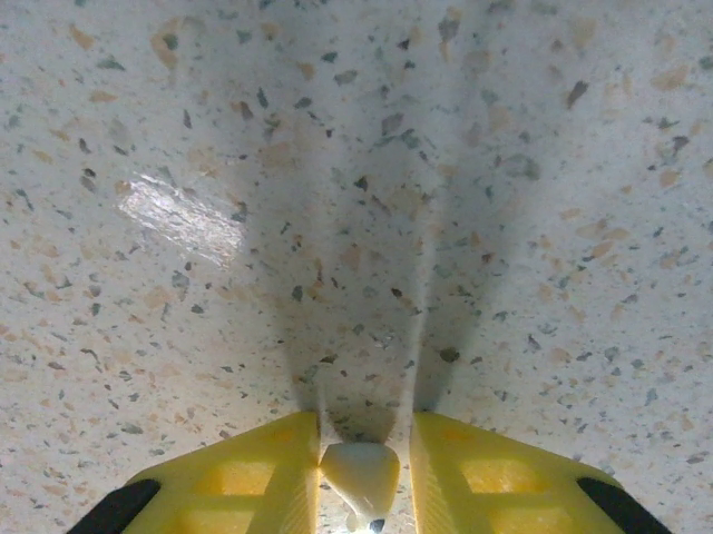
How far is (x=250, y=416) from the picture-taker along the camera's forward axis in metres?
0.09

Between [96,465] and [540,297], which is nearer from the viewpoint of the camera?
[540,297]

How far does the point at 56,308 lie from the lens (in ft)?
0.26

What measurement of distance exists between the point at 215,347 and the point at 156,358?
0.042 feet

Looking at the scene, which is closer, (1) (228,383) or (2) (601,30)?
(2) (601,30)

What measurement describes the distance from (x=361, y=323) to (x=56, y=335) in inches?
2.33

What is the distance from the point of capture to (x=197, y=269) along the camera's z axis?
76mm

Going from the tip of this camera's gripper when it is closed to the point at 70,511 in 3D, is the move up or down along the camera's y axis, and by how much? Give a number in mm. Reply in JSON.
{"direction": "down", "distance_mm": 26}

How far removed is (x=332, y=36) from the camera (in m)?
0.06

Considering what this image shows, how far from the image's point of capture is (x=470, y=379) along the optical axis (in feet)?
0.28

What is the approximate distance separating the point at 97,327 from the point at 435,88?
0.241 ft

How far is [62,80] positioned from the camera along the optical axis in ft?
0.20

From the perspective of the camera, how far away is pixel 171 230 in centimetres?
7.2

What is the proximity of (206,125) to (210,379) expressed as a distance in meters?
0.05

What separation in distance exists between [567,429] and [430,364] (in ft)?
0.11

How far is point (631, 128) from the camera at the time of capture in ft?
0.20

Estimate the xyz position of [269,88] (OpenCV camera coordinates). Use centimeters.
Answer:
(-1.3, -2.6, 6.2)

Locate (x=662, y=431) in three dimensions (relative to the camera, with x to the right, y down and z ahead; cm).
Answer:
(6.4, 3.4, 9.1)

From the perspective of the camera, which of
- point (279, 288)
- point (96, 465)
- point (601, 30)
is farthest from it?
point (96, 465)

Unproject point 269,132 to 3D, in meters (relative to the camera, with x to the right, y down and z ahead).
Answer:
(-0.013, -0.021, 0.065)

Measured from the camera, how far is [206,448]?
0.239 feet

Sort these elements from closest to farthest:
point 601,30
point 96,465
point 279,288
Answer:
point 601,30 < point 279,288 < point 96,465

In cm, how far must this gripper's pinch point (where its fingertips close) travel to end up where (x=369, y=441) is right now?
0.3

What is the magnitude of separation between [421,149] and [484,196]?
0.01 m

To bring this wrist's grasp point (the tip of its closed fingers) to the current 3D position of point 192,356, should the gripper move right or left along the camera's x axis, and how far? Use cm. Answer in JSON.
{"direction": "left", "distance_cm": 3.4}

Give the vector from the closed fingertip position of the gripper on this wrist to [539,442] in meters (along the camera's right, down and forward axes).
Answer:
(0.038, 0.002, 0.000)
